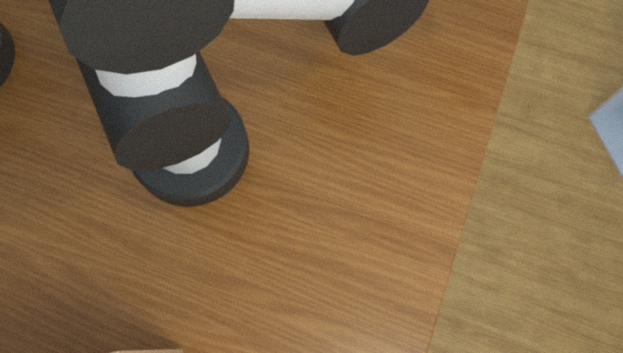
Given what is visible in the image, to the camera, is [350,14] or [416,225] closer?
[350,14]

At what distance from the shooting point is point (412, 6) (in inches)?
18.24

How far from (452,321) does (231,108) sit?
3.048 feet

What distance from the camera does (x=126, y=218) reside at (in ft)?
1.75

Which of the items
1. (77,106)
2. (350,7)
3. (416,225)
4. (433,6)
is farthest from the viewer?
(433,6)

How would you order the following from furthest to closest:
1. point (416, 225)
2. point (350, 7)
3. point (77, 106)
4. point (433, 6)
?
point (433, 6) → point (77, 106) → point (416, 225) → point (350, 7)

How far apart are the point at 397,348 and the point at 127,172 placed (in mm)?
329

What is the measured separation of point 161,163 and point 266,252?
15.1cm

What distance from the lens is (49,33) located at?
60.3 cm

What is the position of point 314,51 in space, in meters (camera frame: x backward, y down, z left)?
(-0.594, -0.143, -0.003)

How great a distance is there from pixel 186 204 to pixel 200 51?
0.19 m

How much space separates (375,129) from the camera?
0.56m

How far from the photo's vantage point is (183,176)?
511 mm

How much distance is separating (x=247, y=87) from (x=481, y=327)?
94.0cm

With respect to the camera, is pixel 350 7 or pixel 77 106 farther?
pixel 77 106

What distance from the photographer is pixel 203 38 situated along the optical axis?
1.001 feet

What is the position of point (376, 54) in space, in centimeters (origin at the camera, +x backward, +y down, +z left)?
(-59.2, -13.9, -7.4)

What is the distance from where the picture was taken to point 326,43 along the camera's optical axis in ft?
1.96

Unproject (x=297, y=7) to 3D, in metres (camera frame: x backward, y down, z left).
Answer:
(-0.382, -0.125, 0.011)

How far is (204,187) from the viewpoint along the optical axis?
0.51 meters

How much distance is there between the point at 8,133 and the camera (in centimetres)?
56.4

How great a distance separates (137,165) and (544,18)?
144.2 cm

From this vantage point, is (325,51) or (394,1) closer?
(394,1)
